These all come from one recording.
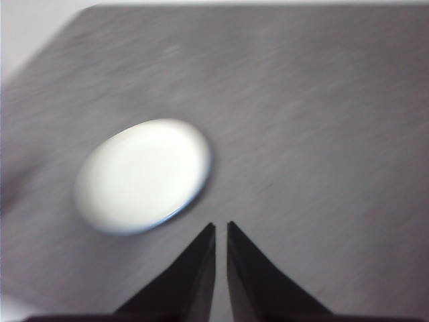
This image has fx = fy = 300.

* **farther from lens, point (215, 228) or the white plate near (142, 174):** The white plate near (142, 174).
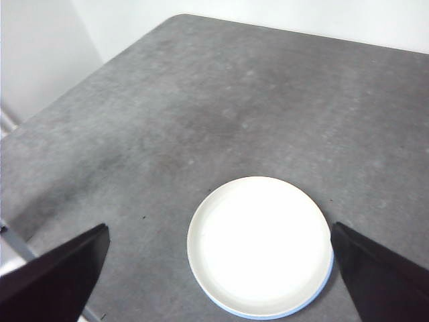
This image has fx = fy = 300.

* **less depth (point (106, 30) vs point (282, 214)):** Point (282, 214).
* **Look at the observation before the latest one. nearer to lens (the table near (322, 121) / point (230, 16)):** The table near (322, 121).
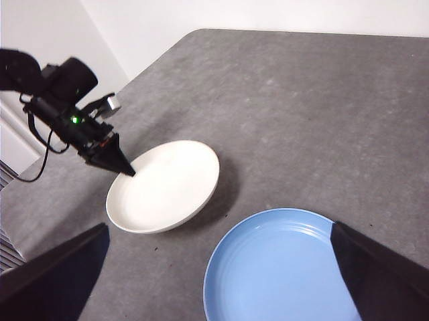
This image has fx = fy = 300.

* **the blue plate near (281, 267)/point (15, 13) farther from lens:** Point (15, 13).
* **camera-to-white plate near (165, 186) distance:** 530 mm.
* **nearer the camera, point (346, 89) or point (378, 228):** Point (378, 228).
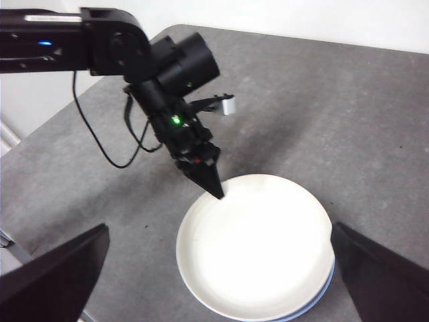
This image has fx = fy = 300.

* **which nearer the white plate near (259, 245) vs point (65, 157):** The white plate near (259, 245).
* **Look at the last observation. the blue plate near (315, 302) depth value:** 359 mm.
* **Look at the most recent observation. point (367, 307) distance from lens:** 98 mm.
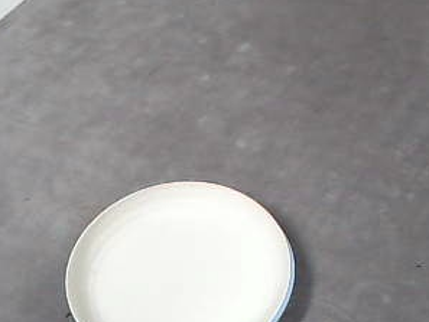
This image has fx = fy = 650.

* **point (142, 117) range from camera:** 777 mm.
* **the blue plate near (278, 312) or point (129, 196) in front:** The blue plate near (278, 312).
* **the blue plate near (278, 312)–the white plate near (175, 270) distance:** 107 mm.
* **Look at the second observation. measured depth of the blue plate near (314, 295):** 382 mm.
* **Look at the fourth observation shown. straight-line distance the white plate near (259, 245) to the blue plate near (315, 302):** 103 mm.
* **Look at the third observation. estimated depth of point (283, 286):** 374 mm.
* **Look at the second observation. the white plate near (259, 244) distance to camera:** 449 mm.
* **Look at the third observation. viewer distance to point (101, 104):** 512 mm.
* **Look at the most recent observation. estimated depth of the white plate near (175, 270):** 593 mm.
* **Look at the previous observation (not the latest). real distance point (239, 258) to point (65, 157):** 482 mm.
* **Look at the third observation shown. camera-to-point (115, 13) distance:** 1188 mm.
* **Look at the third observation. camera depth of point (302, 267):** 381 mm.
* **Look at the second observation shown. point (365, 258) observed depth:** 97 mm.
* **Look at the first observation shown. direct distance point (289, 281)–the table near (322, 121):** 506 mm.
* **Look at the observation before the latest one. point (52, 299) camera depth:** 88 mm.
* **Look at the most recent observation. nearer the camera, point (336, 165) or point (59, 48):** Point (336, 165).
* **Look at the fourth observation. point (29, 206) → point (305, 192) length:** 544 mm.
